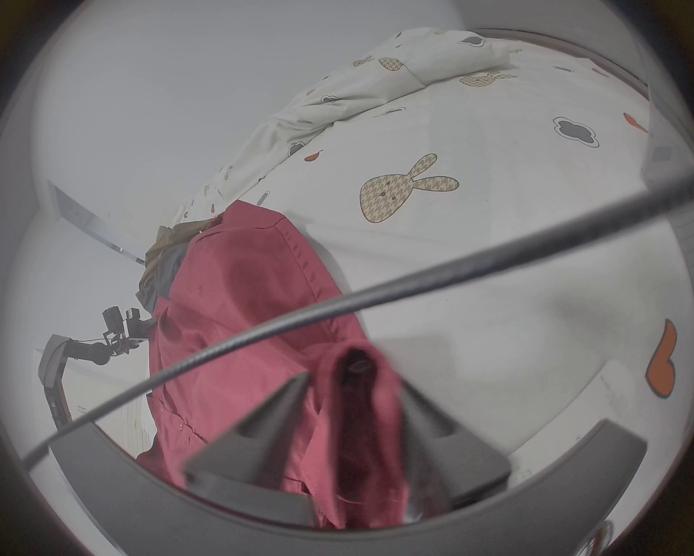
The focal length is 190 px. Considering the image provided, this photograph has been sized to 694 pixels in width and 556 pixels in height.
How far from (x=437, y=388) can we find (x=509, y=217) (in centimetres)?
10.3

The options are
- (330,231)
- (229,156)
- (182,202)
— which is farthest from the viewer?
(182,202)

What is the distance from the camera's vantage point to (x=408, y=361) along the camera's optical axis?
8.8 centimetres

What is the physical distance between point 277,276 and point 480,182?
0.157 metres

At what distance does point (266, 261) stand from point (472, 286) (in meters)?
0.131

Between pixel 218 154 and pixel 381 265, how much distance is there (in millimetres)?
1200

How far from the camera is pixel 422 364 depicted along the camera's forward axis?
83 mm

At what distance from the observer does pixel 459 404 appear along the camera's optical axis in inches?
2.61

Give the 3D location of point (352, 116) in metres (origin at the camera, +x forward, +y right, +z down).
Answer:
(0.286, 0.012, -0.306)

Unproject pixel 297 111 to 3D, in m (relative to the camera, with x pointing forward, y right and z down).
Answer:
(0.314, -0.105, -0.359)

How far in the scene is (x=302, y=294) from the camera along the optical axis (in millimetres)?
121

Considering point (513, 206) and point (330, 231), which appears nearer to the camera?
point (513, 206)

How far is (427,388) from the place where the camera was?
0.077 metres

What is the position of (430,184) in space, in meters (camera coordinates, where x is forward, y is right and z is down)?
(0.128, 0.065, -0.073)

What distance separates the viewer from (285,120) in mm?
334

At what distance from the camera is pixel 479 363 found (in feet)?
0.227

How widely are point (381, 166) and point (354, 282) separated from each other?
0.125 metres

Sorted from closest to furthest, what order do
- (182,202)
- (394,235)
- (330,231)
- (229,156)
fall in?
(394,235)
(330,231)
(229,156)
(182,202)

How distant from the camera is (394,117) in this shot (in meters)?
0.203

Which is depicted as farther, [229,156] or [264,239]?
[229,156]

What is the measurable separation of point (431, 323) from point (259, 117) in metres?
1.067

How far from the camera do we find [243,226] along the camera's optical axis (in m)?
0.145

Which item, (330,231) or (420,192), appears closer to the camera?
(420,192)
